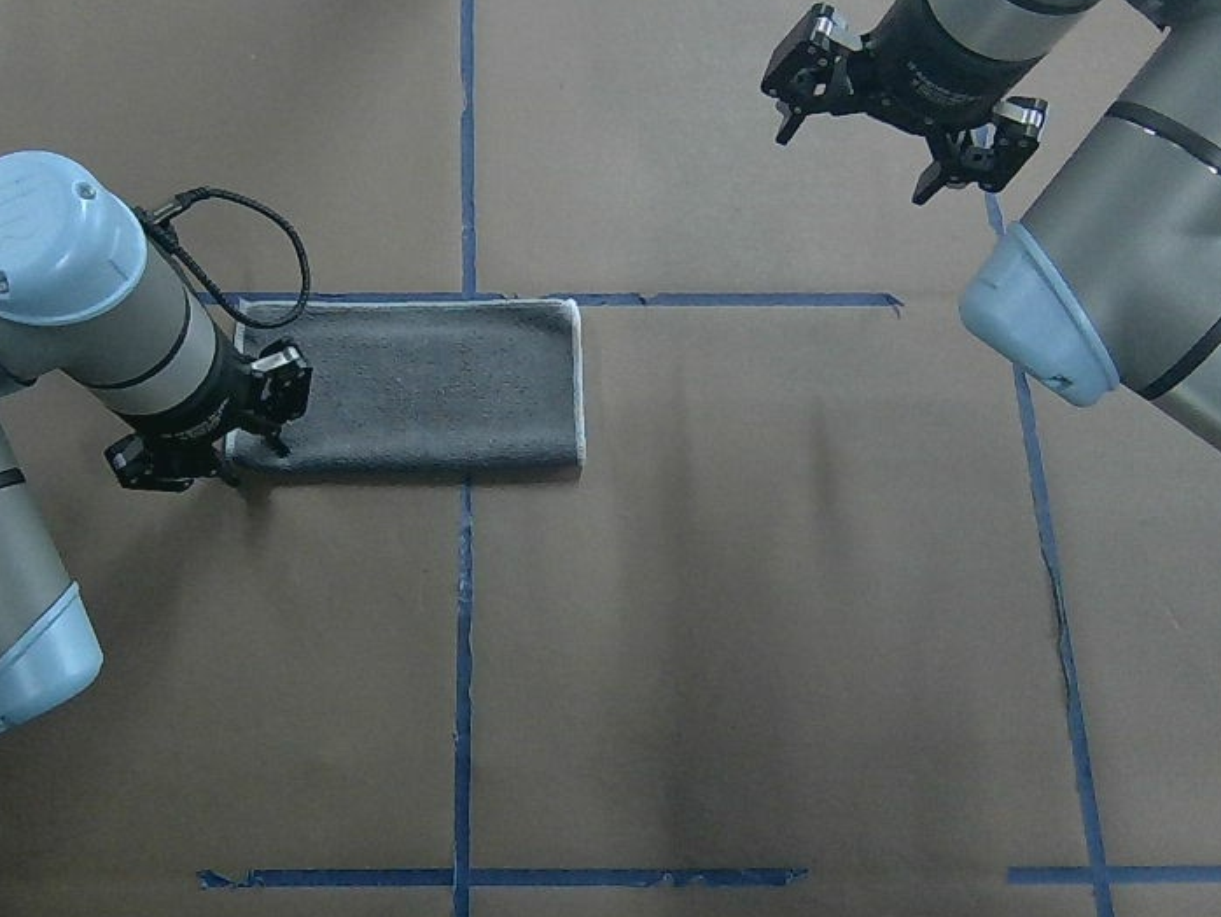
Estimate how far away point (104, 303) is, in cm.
55.0
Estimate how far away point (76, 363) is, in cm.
58.6
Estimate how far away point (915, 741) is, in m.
0.789
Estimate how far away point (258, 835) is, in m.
0.762
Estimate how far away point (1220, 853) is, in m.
0.765
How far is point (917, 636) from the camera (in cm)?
81.4
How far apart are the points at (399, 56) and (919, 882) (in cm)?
70.7
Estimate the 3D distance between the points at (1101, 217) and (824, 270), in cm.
40.8
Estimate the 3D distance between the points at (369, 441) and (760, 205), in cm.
34.9
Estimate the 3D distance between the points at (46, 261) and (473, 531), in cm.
38.4
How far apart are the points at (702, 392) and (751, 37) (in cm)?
31.3
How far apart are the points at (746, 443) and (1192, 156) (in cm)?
40.3
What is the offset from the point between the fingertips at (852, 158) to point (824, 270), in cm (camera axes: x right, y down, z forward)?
2.2, 4.8, 14.5
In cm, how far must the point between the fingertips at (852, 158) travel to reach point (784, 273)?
15.6
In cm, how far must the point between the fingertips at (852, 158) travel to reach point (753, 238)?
16.7
